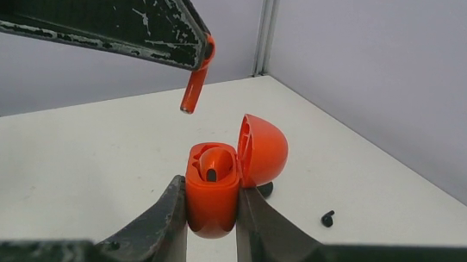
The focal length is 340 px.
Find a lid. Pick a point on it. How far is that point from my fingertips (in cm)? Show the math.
Where the fingertips would meet: at (213, 183), depth ≈ 14.9 cm
Lid: at (262, 153), depth ≈ 12.0 cm
Ahead = object depth - fingertip depth = 12.0 - 14.9 = -2.9 cm
Right of the fingertips ≈ 1.8 cm
Down from the fingertips ≈ -1.4 cm
Total distance = √(ahead² + right² + down²) = √((-2.9)² + 1.8² + (-1.4)²) = 3.7 cm
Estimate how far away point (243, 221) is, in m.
0.112
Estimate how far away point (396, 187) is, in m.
0.539
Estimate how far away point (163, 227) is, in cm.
8.8
